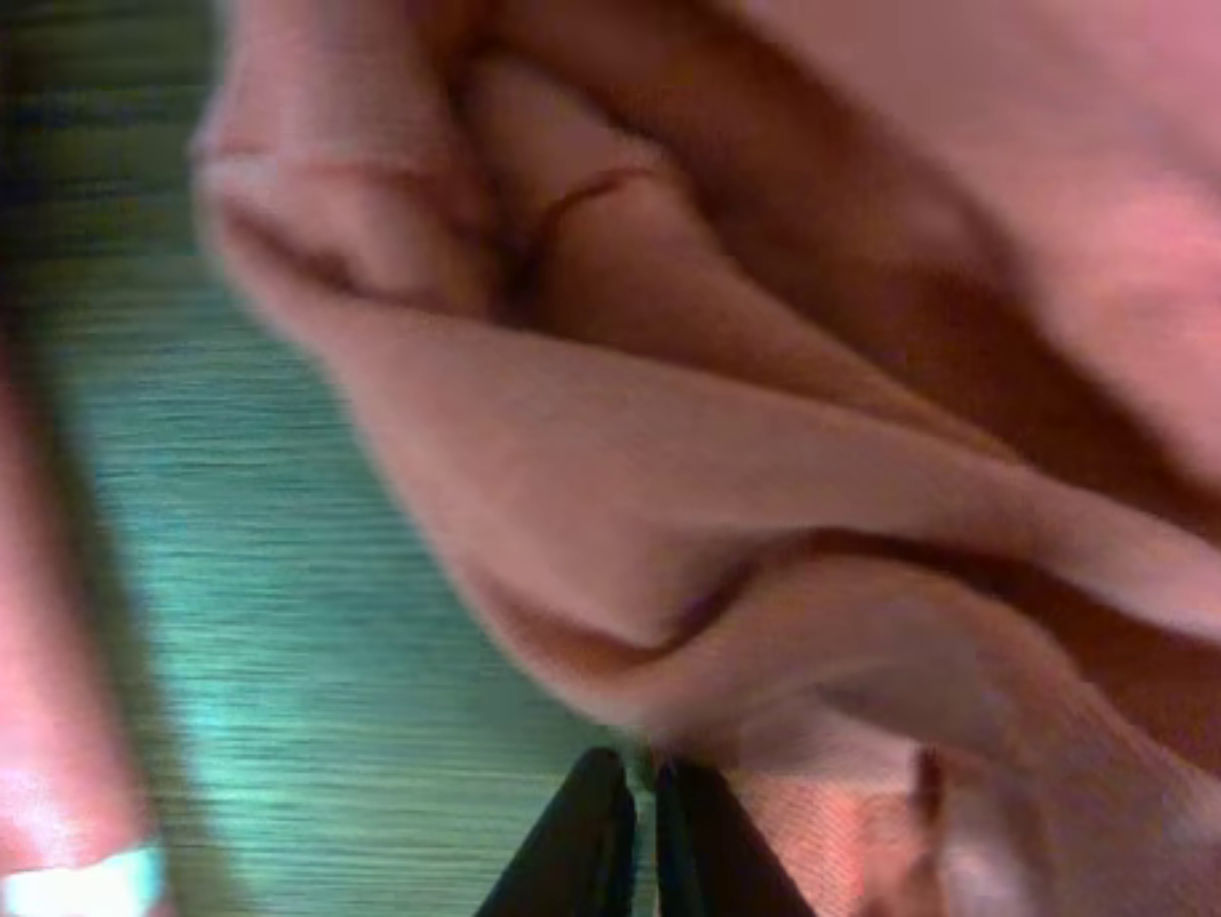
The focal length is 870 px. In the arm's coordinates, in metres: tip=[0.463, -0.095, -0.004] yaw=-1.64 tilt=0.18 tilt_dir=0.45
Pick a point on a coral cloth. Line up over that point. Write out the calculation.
Coral cloth: pixel (865, 537)
Going straight down, the gripper lands at: (645, 767)
Error right in the picture ~ 0.021 m
Error up in the picture ~ 0.032 m
Picture right, in the arm's axes = (cos(yaw), sin(yaw)) = (cos(-1.64), sin(-1.64)) = (-0.069, -0.998)
Picture up, in the arm's axes = (-sin(yaw), cos(yaw)) = (0.998, -0.069)
Move = error right * picture right + error up * picture up = 0.021 * (-0.069, -0.998) + 0.032 * (0.998, -0.069) = (0.030, -0.023) m
New position = tip + move = (0.463, -0.095) + (0.030, -0.023) = (0.493, -0.118) m
Length of the move = sqrt(0.030**2 + (-0.023)**2) = 0.038 m
Already lined up (within 0.02 m)? 0.038 >= 0.02, so no
